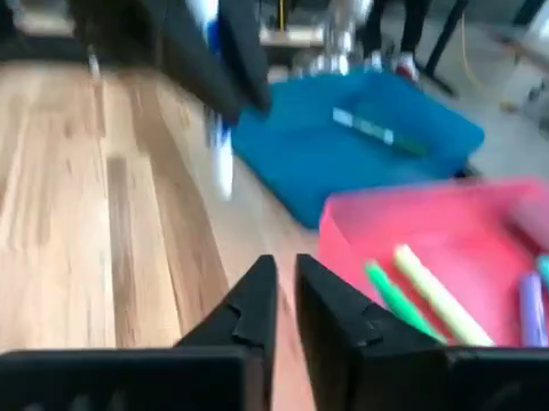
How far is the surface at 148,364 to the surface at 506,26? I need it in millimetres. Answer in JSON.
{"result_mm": 4878}

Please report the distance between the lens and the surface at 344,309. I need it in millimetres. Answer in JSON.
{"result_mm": 72}

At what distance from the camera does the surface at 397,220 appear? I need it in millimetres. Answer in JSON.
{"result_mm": 344}

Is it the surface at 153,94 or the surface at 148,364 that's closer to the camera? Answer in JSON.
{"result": "surface at 148,364"}

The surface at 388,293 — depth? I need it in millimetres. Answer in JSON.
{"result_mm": 305}

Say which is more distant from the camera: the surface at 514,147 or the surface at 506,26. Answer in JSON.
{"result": "surface at 506,26"}

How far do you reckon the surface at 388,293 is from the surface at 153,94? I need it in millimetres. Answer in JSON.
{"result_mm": 388}

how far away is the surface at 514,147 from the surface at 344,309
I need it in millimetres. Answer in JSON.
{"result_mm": 2812}

